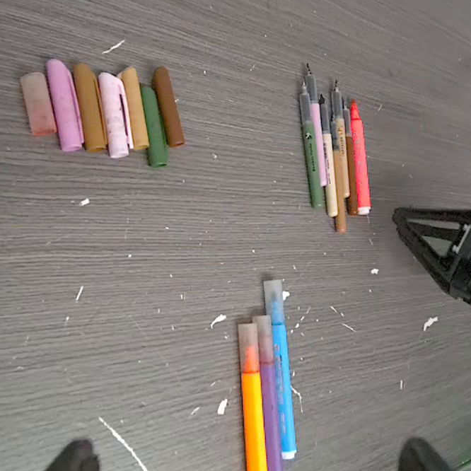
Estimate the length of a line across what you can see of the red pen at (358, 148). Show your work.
Physical size ≈ 12.2 cm
Opposite edges: (354, 101), (364, 214)
Apparent size = sqrt((364 - 354)^2 + (214 - 101)^2) = 113 px
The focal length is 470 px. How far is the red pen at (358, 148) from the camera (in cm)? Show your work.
Distance = focal length * physical size / apparent size = 470 * 12.2 / 113 = 50.7 cm
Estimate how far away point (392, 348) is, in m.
0.511
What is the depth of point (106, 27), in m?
0.365
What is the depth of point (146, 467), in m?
0.320
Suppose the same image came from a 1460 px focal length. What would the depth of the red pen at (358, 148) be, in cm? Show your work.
Distance = focal length * physical size / apparent size = 1460 * 12.2 / 113 = 157.6 cm
